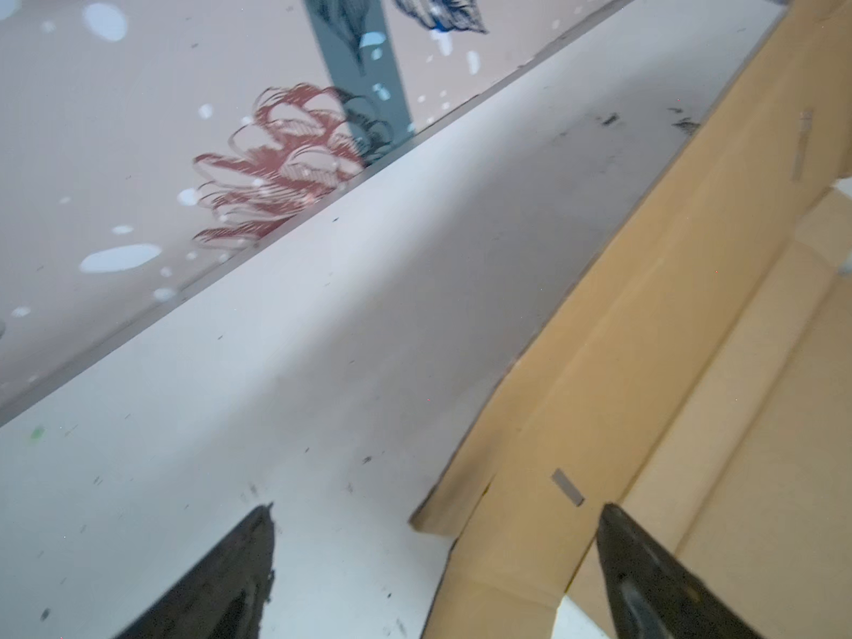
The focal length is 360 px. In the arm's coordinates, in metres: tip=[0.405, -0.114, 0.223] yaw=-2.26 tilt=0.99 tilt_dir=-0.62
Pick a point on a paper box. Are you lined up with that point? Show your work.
Paper box: pixel (756, 391)
Spot straight below the gripper: (462, 530)
Error right in the image ≈ 0.242 m
Error up in the image ≈ 0.090 m
Image right, in the arm's axes = (cos(yaw), sin(yaw)) = (cos(-2.26), sin(-2.26)) = (-0.636, -0.772)
Image up, in the arm's axes = (-sin(yaw), cos(yaw)) = (0.772, -0.636)
Move = error right · image right + error up · image up = 0.242 · (-0.636, -0.772) + 0.090 · (0.772, -0.636) = (-0.084, -0.244) m
Target = tip + move = (0.405, -0.114) + (-0.084, -0.244) = (0.321, -0.358) m
Length of the move = √((-0.084)² + (-0.244)²) = 0.258 m
Lined up (within 0.02 m)? 0.258 ≥ 0.02, so no
